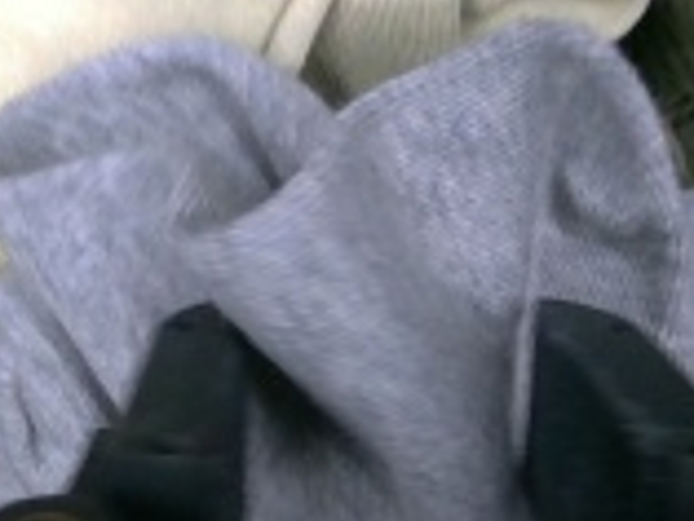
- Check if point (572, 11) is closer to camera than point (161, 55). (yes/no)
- no
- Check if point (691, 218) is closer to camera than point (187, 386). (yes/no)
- no
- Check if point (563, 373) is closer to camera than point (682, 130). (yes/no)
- yes
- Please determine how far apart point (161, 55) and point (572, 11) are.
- 7.0 cm
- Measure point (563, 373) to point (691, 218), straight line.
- 3.4 cm
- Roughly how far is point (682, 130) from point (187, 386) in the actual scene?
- 12.1 cm
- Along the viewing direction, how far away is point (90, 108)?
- 10.2 cm
